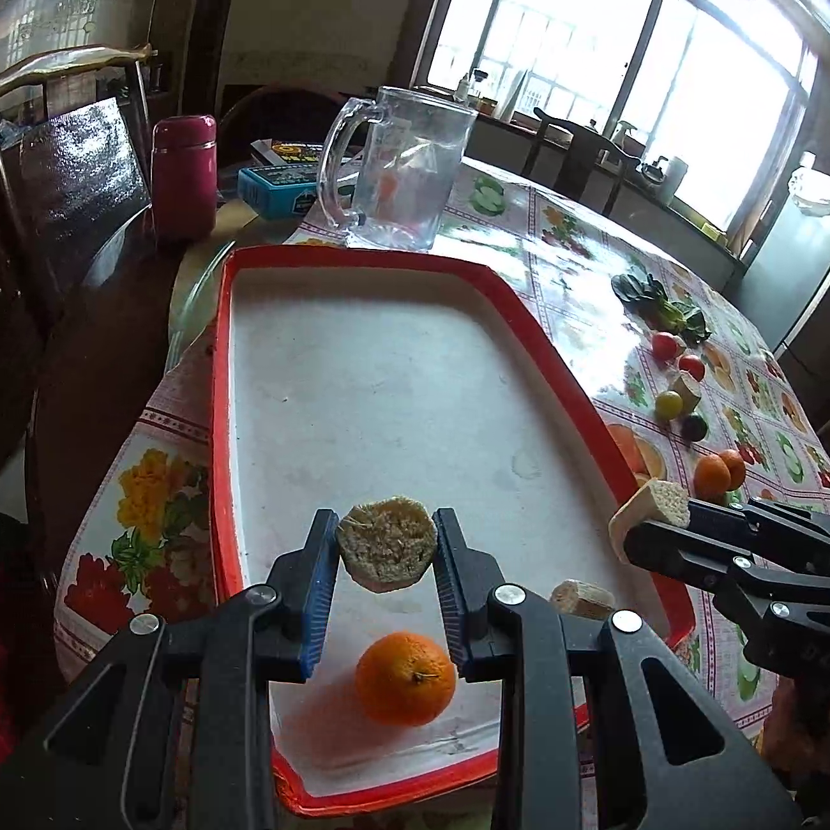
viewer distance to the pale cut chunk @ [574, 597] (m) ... 0.142
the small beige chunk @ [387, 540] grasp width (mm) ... 27
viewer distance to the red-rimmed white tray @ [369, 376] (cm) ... 22.7
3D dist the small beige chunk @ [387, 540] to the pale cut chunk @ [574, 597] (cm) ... 10.0
